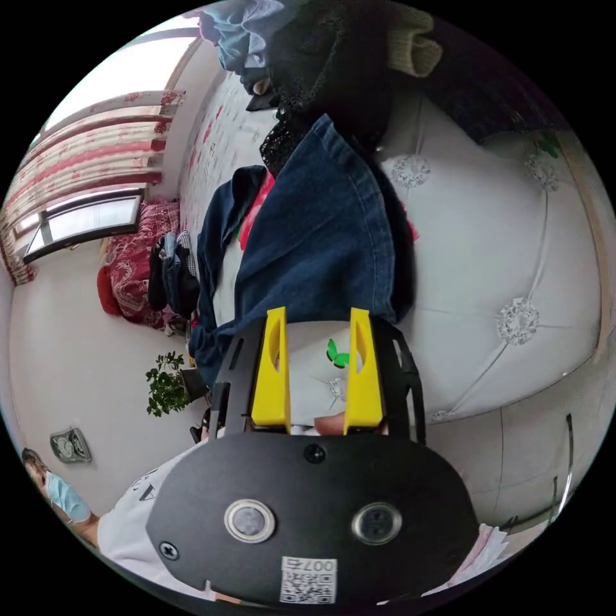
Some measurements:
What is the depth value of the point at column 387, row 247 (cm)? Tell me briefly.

14.6 centimeters.

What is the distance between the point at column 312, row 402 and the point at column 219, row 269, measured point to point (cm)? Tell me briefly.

Roughly 46.3 centimeters.

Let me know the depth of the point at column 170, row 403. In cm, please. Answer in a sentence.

I'd estimate 87.5 centimeters.

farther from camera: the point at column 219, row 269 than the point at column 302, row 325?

yes

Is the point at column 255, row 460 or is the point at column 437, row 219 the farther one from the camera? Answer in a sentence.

The point at column 437, row 219 lies farther out.

